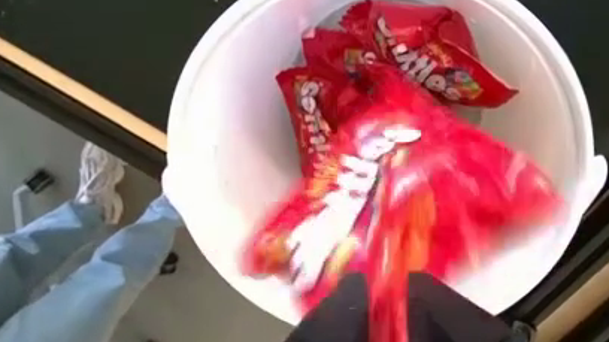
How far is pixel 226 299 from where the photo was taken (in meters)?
1.472

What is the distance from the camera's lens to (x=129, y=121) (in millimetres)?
314

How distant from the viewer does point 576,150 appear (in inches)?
6.10

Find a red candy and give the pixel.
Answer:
[420,215]

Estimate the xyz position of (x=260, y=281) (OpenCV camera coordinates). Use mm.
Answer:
(-17, 44, 193)

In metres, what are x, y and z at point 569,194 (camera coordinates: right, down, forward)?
(0.092, 0.008, 0.160)

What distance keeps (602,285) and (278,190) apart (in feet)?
0.738

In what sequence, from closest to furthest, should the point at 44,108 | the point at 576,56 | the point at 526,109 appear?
the point at 526,109
the point at 576,56
the point at 44,108

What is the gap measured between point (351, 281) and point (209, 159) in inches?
4.74

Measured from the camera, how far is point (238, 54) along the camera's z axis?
0.586 ft

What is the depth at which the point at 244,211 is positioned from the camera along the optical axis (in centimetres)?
21.6

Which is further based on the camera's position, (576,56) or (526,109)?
(576,56)

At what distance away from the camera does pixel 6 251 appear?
33.98 inches

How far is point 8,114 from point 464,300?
1483 mm

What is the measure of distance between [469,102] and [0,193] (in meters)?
1.542

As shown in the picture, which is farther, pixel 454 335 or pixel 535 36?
pixel 535 36

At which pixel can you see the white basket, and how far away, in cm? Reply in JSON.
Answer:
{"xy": [218, 60], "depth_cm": 17.2}

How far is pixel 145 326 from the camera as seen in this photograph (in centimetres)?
157.7

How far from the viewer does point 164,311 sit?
153.4 centimetres
